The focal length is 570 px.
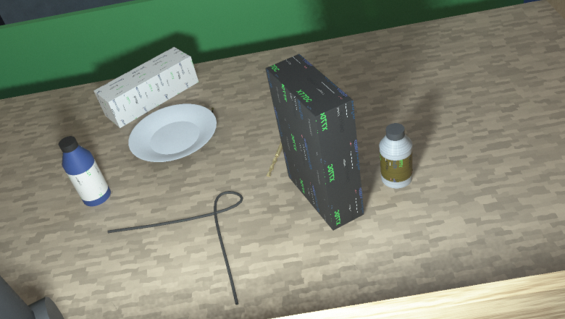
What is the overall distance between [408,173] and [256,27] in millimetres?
718

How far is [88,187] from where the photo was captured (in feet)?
3.392

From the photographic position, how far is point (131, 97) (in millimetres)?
1220

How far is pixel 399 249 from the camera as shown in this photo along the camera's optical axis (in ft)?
2.880

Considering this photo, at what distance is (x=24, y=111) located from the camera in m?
1.348

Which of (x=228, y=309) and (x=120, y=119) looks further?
(x=120, y=119)

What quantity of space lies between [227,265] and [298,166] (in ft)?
0.656

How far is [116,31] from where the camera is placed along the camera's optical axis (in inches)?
58.22

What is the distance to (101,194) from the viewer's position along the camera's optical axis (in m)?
1.058

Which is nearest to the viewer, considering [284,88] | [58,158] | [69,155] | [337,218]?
[284,88]

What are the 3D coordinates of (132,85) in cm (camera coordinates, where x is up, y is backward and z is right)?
(15.8, -122.3, -32.2)

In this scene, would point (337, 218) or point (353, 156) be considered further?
point (337, 218)

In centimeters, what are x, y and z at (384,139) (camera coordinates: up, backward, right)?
(3.3, -93.6, 16.8)

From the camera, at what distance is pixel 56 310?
2.463 ft

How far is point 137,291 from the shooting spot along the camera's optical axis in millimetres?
900

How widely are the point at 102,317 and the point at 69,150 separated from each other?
0.299 m

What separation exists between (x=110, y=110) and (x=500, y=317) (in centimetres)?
89.8

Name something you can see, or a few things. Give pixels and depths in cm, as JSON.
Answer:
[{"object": "bottle", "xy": [396, 157], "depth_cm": 92.6}, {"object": "box", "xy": [318, 139], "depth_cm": 79.7}]
